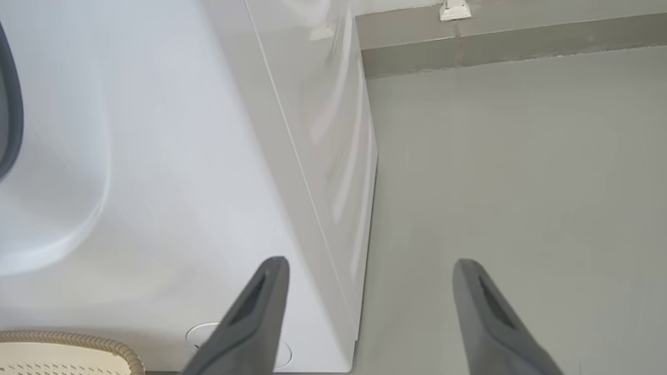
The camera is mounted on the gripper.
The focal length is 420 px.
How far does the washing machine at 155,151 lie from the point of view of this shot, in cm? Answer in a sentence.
The washing machine at 155,151 appears at a camera distance of 24.5 cm.

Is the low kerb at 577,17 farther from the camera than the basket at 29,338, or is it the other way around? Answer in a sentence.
Of the low kerb at 577,17 and the basket at 29,338, the one farther from the camera is the low kerb.

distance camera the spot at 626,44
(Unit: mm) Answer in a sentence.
Along the camera's viewing axis, the spot at 626,44 is 750 mm out.

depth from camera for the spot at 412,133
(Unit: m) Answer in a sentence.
The camera is separated from the spot at 412,133 by 0.706 m.

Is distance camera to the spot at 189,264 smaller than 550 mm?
yes

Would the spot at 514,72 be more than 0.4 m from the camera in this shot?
yes

